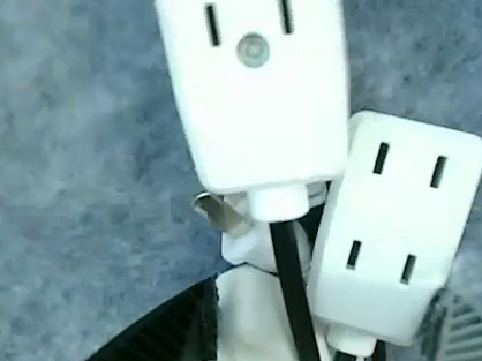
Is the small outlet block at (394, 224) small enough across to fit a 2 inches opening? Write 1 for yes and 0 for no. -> 1
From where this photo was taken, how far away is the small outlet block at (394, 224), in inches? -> 5 inches
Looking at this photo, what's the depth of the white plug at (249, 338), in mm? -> 130 millimeters
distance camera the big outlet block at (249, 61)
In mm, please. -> 86 millimeters
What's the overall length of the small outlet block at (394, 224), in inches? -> 2 inches
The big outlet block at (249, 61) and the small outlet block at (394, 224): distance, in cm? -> 5 centimeters
